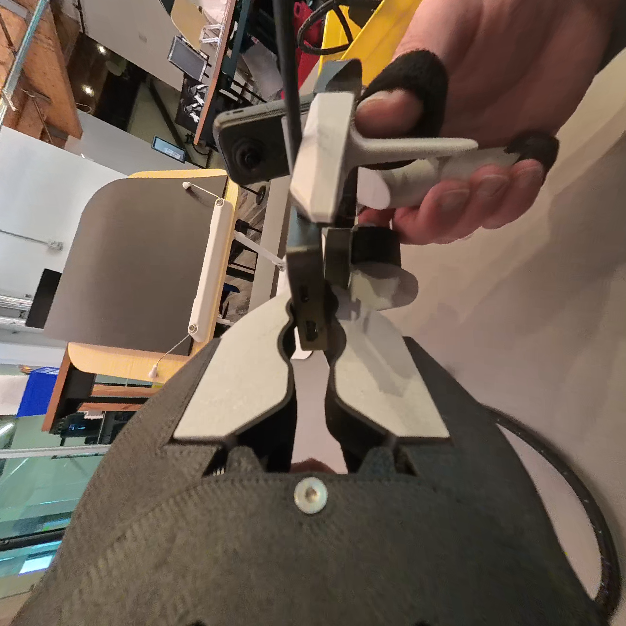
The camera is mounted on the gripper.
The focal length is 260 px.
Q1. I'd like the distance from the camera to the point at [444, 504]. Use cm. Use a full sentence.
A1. The z-distance from the camera to the point at [444, 504] is 4.8 cm.

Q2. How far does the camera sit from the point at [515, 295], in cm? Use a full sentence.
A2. Measured from the camera, the point at [515, 295] is 20.6 cm away.

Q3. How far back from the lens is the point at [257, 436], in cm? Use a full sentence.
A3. From the lens, the point at [257, 436] is about 6.6 cm away.

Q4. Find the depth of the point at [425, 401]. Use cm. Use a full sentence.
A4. In this image, the depth of the point at [425, 401] is roughly 7.1 cm.

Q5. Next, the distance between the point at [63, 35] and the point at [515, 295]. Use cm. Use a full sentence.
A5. The point at [515, 295] lies at a distance from the point at [63, 35] of about 847.5 cm.

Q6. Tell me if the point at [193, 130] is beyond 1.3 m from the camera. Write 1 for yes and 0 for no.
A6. 1

